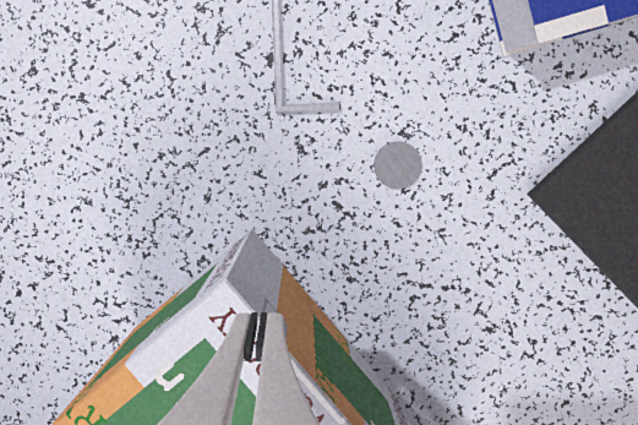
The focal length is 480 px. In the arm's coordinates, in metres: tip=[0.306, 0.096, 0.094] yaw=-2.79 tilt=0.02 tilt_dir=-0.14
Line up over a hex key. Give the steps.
Hex key: at (277, 44)
Spot straight below the gripper: (276, 245)
Offset right in the image ≈ 0.000 m
Offset up in the image ≈ 0.100 m
Image right, in the arm's axes = (cos(yaw), sin(yaw)) = (cos(-2.79), sin(-2.79)) = (-0.939, -0.344)
Image up, in the arm's axes = (-sin(yaw), cos(yaw)) = (0.344, -0.939)
Move = offset right × image right + offset up × image up = 0.000 × (-0.939, -0.344) + 0.100 × (0.344, -0.939) = (0.034, -0.094) m
Goal = tip + move = (0.306, 0.096) + (0.034, -0.094) = (0.340, 0.002) m
Distance to move = √(0.034² + (-0.094)²) = 0.100 m
Lined up already (within 0.02 m)? 0.100 ≥ 0.02, so no
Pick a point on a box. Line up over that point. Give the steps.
Box: at (195, 338)
Spot straight below the gripper: (276, 245)
Offset right in the image ≈ -0.023 m
Offset up in the image ≈ -0.012 m
Image right, in the arm's axes = (cos(yaw), sin(yaw)) = (cos(-2.79), sin(-2.79)) = (-0.939, -0.344)
Image up, in the arm's axes = (-sin(yaw), cos(yaw)) = (0.344, -0.939)
Move = offset right × image right + offset up × image up = -0.023 × (-0.939, -0.344) + (-0.012) × (0.344, -0.939) = (0.017, 0.019) m
Goal = tip + move = (0.306, 0.096) + (0.017, 0.019) = (0.323, 0.115) m
Distance to move = √(0.017² + 0.019²) = 0.025 m
Lined up already (within 0.02 m)? 0.025 ≥ 0.02, so no
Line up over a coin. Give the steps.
Coin: at (397, 164)
Spot straight below the gripper: (276, 245)
Offset right in the image ≈ 0.060 m
Offset up in the image ≈ 0.041 m
Image right, in the arm's axes = (cos(yaw), sin(yaw)) = (cos(-2.79), sin(-2.79)) = (-0.939, -0.344)
Image up, in the arm's axes = (-sin(yaw), cos(yaw)) = (0.344, -0.939)
Move = offset right × image right + offset up × image up = 0.060 × (-0.939, -0.344) + 0.041 × (0.344, -0.939) = (-0.042, -0.059) m
Goal = tip + move = (0.306, 0.096) + (-0.042, -0.059) = (0.264, 0.037) m
Distance to move = √((-0.042)² + (-0.059)²) = 0.072 m
Lined up already (within 0.02 m)? 0.072 ≥ 0.02, so no
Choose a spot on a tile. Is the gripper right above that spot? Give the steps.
Tile: at (626, 199)
Spot straight below the gripper: (276, 245)
Offset right in the image ≈ 0.168 m
Offset up in the image ≈ 0.026 m
Image right, in the arm's axes = (cos(yaw), sin(yaw)) = (cos(-2.79), sin(-2.79)) = (-0.939, -0.344)
Image up, in the arm's axes = (-sin(yaw), cos(yaw)) = (0.344, -0.939)
Move = offset right × image right + offset up × image up = 0.168 × (-0.939, -0.344) + 0.026 × (0.344, -0.939) = (-0.149, -0.082) m
Goal = tip + move = (0.306, 0.096) + (-0.149, -0.082) = (0.157, 0.014) m
Distance to move = √((-0.149)² + (-0.082)²) = 0.170 m
Lined up (within 0.02 m)? 0.170 ≥ 0.02, so no
